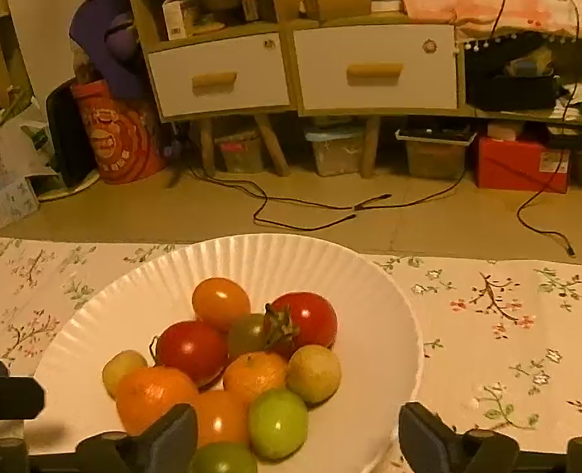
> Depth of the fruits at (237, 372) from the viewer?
227 mm
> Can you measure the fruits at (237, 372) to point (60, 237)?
1203 mm
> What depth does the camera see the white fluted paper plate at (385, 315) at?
243 mm
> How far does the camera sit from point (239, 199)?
1229 mm
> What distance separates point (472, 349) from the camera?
255 mm
